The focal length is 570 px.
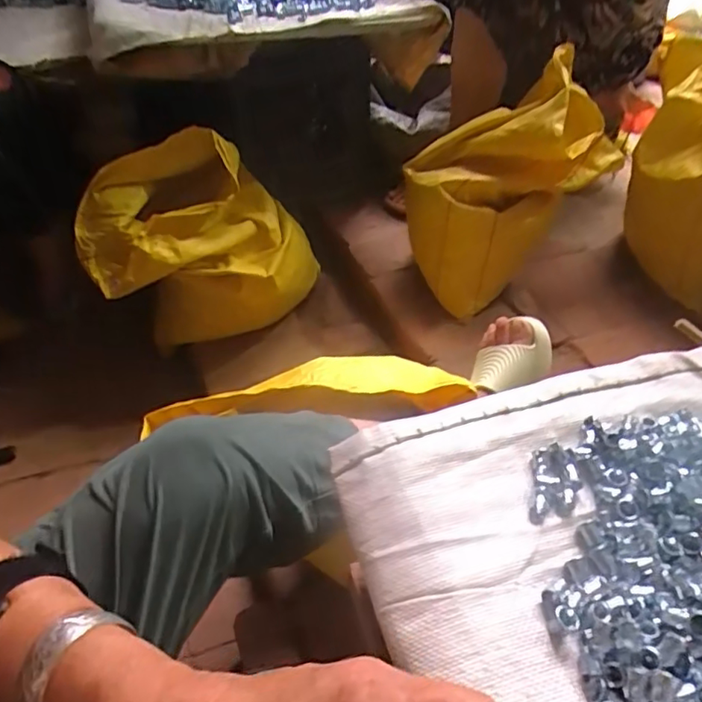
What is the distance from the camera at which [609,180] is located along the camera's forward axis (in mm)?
1532

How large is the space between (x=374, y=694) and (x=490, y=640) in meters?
0.09

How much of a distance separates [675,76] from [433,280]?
25.26 inches

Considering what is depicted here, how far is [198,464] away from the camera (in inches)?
16.64

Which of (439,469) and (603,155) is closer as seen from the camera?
(439,469)

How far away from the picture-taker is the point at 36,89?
2.998 feet

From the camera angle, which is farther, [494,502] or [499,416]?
[499,416]

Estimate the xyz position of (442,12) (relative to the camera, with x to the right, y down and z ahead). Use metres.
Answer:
(0.166, -0.616, 1.019)

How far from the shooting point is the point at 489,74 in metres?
1.25

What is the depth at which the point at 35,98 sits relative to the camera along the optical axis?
3.046ft

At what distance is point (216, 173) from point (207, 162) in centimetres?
2.7

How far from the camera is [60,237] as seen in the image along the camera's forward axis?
106.1cm

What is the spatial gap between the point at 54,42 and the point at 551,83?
84.1cm

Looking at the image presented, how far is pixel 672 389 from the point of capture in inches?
15.14

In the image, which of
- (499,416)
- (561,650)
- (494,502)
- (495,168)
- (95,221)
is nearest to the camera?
(561,650)

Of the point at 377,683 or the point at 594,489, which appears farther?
the point at 594,489

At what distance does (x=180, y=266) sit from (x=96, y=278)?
0.480 ft

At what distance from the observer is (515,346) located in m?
0.73

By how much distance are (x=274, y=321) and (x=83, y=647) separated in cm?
85.9

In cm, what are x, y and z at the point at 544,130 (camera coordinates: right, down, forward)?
(32.9, -37.5, 94.9)

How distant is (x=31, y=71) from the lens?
2.942 feet

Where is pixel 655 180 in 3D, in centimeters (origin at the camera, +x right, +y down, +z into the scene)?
(60.4, -33.8, 110.8)

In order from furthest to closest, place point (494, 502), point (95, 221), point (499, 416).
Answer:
point (95, 221)
point (499, 416)
point (494, 502)
